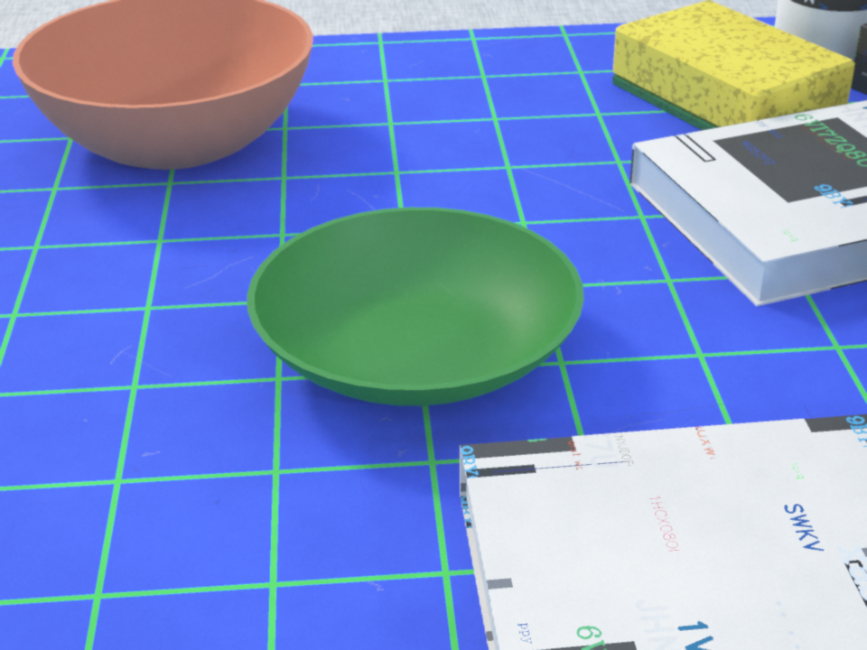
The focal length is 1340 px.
[request] Give the depth of the bowl near column 165, row 71 relative to the camera. (in inches) Answer in a sentence.
[reply] Looking through the camera, the bowl near column 165, row 71 is about 29.2 inches away.
[request] I want the one farther from the camera, the spot at pixel column 389, row 352 or the spot at pixel column 169, row 53. Answer in a sentence.
[reply] Between the spot at pixel column 169, row 53 and the spot at pixel column 389, row 352, the one that lies farther from the camera is the spot at pixel column 169, row 53.
[request] Now find how far the spot at pixel column 190, row 116 is from the bowl near column 165, row 71. (in inches) Answer in a sentence.
[reply] The estimated distance from the spot at pixel column 190, row 116 to the bowl near column 165, row 71 is 5.1 inches.
[request] Please report the distance between the lens and the spot at pixel column 190, row 116. (in inches) Answer in a sentence.
[reply] Along the camera's viewing axis, the spot at pixel column 190, row 116 is 24.6 inches out.
[request] How far does the sponge near column 725, row 67 lie from the point of view of this shot (inches)? Answer in a sentence.
[reply] The camera sees the sponge near column 725, row 67 at a depth of 27.3 inches.
[request] distance from camera to the spot at pixel column 638, row 605 (inches)? Answer in a sentence.
[reply] The scene depth at the spot at pixel column 638, row 605 is 15.6 inches.
[request] Find out if the spot at pixel column 104, row 171 is farther than 20 inches from the camera
Write 1 for yes and 0 for no.
[reply] 1
